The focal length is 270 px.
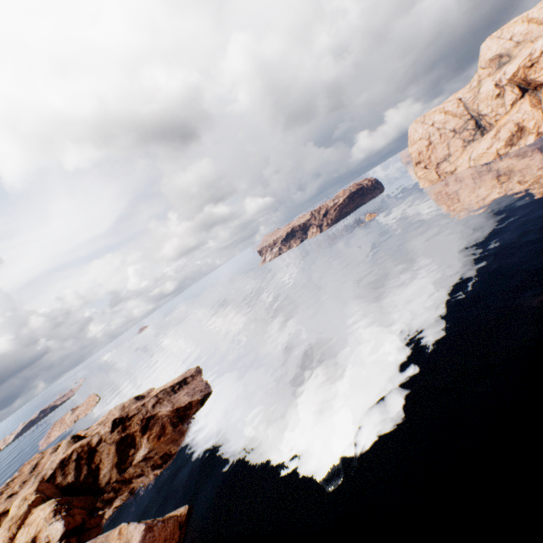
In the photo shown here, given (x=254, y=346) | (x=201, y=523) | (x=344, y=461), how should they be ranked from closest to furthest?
(x=344, y=461) → (x=201, y=523) → (x=254, y=346)

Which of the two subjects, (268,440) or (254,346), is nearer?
(268,440)

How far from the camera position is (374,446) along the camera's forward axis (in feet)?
104

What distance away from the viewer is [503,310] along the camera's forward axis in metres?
38.1

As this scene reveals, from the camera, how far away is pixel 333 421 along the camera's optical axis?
3825cm

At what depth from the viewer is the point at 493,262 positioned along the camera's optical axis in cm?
4847

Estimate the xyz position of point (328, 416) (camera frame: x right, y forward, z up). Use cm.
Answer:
(833, 3950, -2105)

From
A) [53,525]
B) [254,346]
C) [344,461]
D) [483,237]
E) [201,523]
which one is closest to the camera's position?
[344,461]

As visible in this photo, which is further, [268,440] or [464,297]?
[464,297]

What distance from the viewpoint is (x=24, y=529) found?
4591 cm

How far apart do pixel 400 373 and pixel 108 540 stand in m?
42.5

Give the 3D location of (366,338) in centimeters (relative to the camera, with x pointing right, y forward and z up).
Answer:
(1778, 5056, -1240)

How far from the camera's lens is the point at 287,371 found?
185ft

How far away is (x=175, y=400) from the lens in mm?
66562

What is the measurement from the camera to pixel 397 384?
3738cm

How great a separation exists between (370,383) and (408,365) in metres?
6.06

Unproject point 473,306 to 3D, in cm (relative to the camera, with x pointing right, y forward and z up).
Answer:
(3117, 4200, -545)

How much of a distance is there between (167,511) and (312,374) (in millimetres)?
30643

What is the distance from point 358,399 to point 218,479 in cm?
2447

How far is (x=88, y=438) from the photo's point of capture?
61.1 metres

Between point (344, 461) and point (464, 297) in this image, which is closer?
point (344, 461)

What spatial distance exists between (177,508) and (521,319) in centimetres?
5521

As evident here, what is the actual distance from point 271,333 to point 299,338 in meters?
15.0
